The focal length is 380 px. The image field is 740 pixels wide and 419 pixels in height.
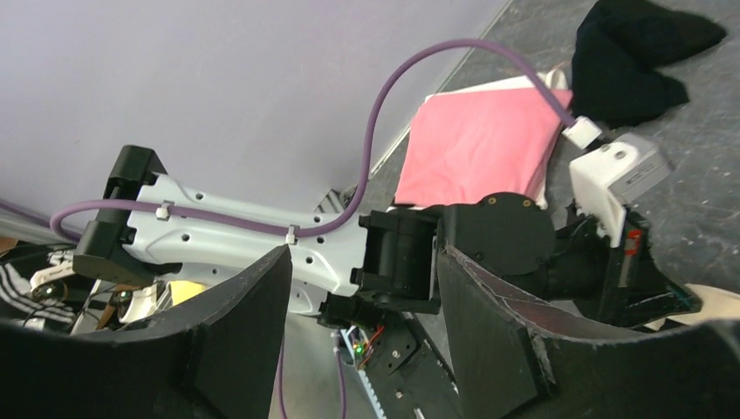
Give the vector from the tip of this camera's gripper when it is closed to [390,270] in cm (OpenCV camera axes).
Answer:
(1.9, 3.0, 15.0)

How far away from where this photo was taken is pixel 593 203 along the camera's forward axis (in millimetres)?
279

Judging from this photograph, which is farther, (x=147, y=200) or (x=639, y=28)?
(x=639, y=28)

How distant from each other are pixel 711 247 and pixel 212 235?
446mm

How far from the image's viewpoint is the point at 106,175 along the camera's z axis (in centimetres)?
63.4

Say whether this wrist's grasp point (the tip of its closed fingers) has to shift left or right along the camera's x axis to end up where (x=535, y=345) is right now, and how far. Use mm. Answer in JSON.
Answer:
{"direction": "right", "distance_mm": 30}

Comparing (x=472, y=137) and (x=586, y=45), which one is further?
(x=472, y=137)

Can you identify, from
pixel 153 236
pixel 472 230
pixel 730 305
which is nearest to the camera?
pixel 472 230

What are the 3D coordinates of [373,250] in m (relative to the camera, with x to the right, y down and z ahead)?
(0.005, 0.032, 0.306)

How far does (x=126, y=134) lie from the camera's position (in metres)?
0.61

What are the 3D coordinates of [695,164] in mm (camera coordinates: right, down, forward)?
(335, -47, 382)

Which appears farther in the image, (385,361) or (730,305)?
(385,361)

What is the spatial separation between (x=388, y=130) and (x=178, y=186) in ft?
1.75

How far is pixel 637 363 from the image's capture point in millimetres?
44

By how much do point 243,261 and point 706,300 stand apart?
39.3 cm

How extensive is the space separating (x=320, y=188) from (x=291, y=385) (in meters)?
0.39

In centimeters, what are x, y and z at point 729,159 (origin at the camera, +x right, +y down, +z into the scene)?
(35.2, -5.0, 36.5)

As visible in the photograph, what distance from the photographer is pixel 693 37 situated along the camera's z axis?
40.5 cm

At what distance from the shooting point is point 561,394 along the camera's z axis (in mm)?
58

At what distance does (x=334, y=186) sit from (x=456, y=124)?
1.085 ft

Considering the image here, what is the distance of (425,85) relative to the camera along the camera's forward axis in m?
0.74

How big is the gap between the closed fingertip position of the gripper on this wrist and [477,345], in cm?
6.4

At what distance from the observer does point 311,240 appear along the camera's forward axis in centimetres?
29.8

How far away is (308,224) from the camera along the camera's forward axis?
303mm

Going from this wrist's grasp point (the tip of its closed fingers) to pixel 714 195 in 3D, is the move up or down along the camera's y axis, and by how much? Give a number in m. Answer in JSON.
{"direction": "up", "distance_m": 0.032}

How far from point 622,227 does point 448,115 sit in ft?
1.22

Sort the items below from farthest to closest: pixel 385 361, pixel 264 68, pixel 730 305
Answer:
pixel 264 68
pixel 385 361
pixel 730 305
